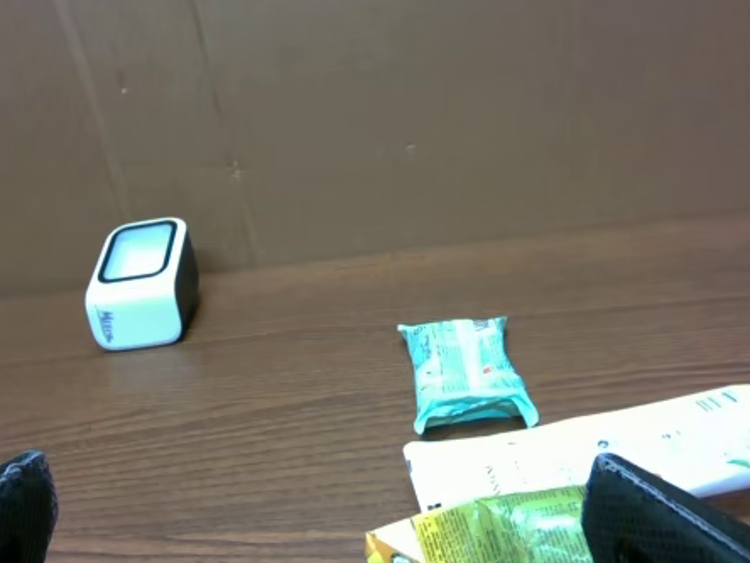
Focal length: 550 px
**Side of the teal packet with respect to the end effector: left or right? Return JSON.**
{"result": "right"}

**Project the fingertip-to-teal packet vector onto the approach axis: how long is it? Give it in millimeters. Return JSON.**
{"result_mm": 227}

